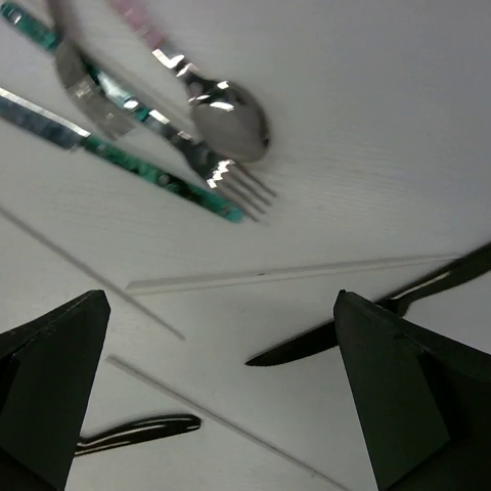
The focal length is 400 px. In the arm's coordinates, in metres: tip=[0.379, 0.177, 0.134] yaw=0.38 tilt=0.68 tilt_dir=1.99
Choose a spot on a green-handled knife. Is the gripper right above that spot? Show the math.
Green-handled knife: pixel (9, 106)
Going straight down, the gripper lands at: (227, 240)
Error right in the image ~ -0.146 m
Error up in the image ~ 0.091 m
Image right, in the arm's axes = (cos(yaw), sin(yaw)) = (cos(0.38), sin(0.38)) = (0.929, 0.371)
Image up, in the arm's axes = (-sin(yaw), cos(yaw)) = (-0.371, 0.929)
Move = error right * image right + error up * image up = -0.146 * (0.929, 0.371) + 0.091 * (-0.371, 0.929) = (-0.169, 0.030) m
Goal = tip + move = (0.379, 0.177) + (-0.169, 0.030) = (0.210, 0.207) m
Length of the move = sqrt((-0.169)**2 + 0.030**2) = 0.172 m
Lined up (within 0.02 m)? 0.172 >= 0.02, so no
